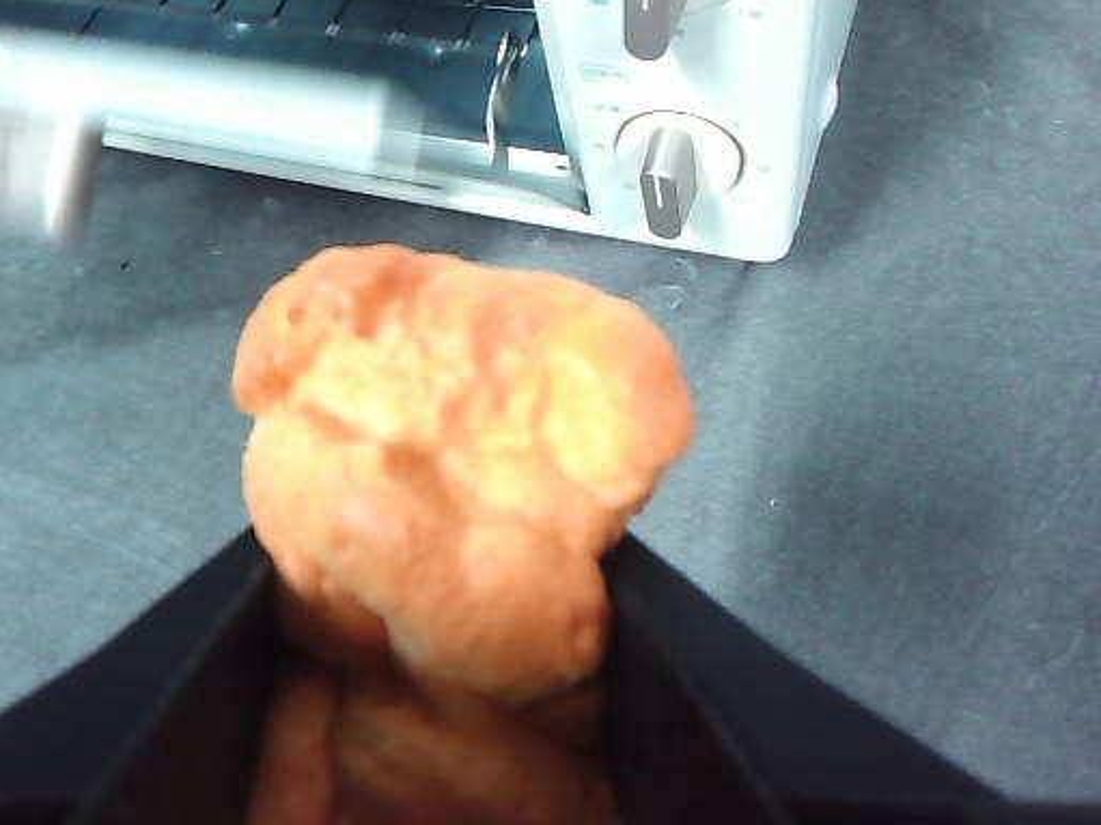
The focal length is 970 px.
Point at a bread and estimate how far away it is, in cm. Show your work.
Position in the image: (455, 418)
Endpoints: (255, 534), (623, 534)
Size in the image = 623 − 255 = 368 px
True size ≈ 3.7 cm
Depth = focal length × true size / size in the image = 970 × 3.7 / 368 = 9.8 cm
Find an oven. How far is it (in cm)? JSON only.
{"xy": [757, 5], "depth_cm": 22.4}
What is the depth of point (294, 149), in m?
0.380
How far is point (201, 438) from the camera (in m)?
0.368
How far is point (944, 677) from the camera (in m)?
0.268
